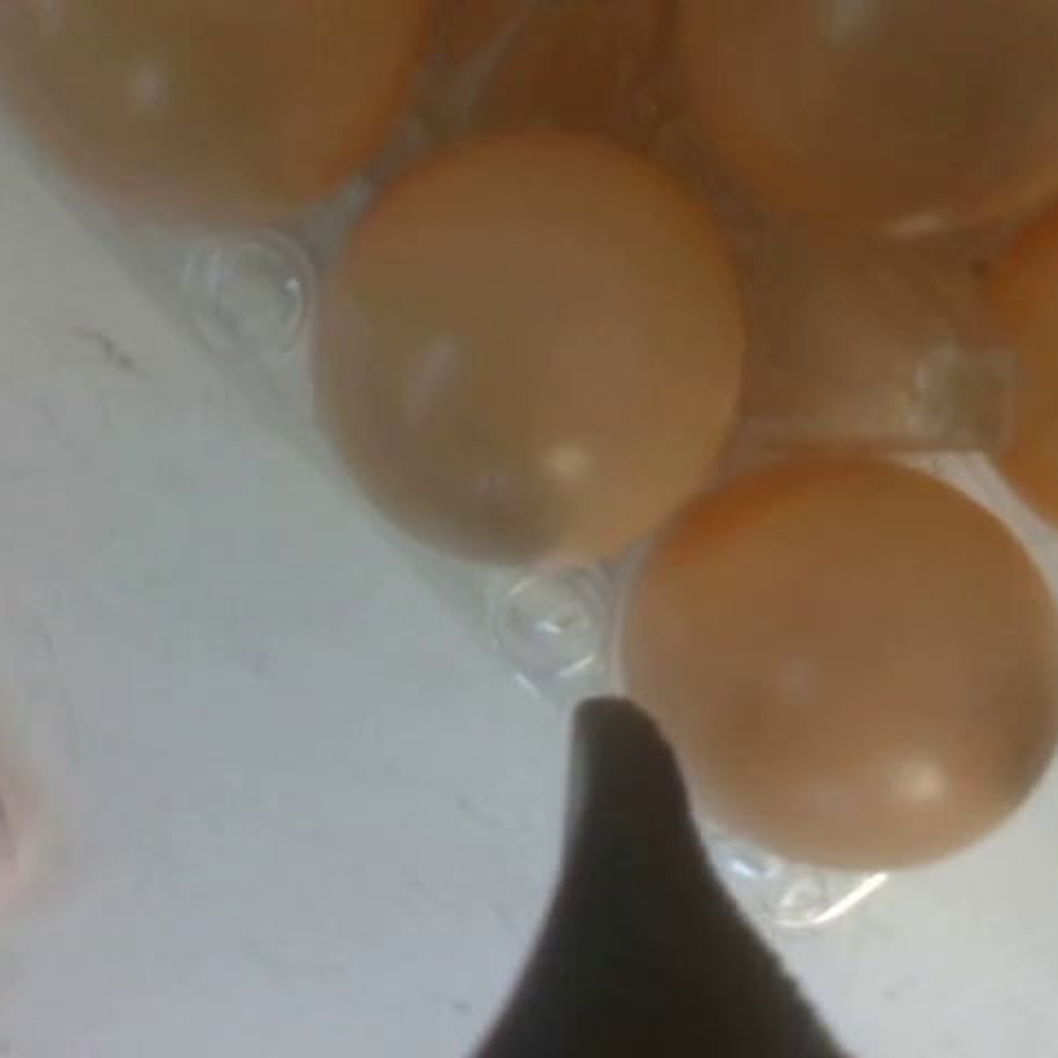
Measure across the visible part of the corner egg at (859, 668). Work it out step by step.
True size: about 4.4 cm
Edge pixels: (730, 480), (976, 838)
Size in the image = sqrt((976 - 730)^2 + (838 - 480)^2) = 434 px
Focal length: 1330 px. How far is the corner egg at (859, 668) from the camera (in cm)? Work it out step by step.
Distance from the camera = focal length * true size / size in the image = 1330 * 4.4 / 434 = 13.5 cm
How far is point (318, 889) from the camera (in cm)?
20.7
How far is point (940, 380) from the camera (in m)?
0.149
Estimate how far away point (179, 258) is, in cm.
17.9
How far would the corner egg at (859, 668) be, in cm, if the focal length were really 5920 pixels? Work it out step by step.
Distance from the camera = focal length * true size / size in the image = 5920 * 4.4 / 434 = 60.0 cm
